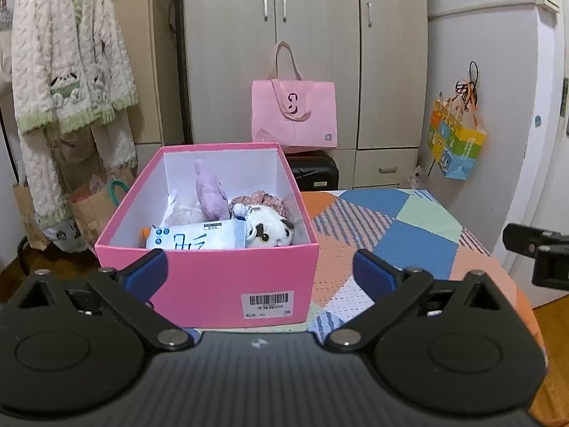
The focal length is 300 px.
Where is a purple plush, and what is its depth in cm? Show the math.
Location: (211, 192)
Edges: (196, 192), (221, 187)
Size in the image = sqrt((221 - 196)^2 + (192 - 187)^2) = 25 px
True size ≈ 3.4 cm
Depth = focal length * true size / size in the image = 300 * 3.4 / 25 = 40.8 cm
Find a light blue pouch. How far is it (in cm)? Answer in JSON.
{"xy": [195, 237], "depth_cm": 34.1}
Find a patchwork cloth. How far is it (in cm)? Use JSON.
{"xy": [391, 232], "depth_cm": 43.7}
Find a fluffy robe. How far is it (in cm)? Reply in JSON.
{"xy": [65, 70], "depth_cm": 75.9}
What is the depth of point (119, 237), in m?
0.29
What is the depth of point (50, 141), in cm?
82.7
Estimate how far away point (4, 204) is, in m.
1.08
